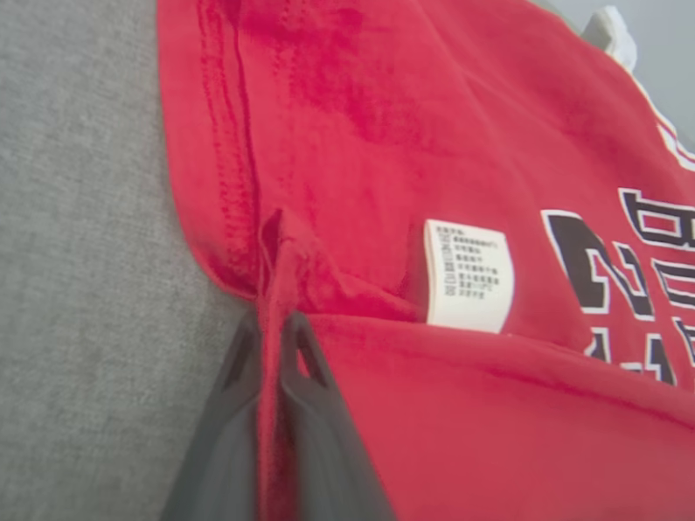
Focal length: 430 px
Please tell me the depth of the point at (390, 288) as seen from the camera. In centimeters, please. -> 12.4 cm
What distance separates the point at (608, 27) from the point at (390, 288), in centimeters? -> 26.3 cm
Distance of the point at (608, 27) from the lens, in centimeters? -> 28.6 cm
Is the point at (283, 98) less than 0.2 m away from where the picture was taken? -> Yep
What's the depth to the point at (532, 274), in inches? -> 6.0 in
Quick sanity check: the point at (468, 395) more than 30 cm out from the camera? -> Nope
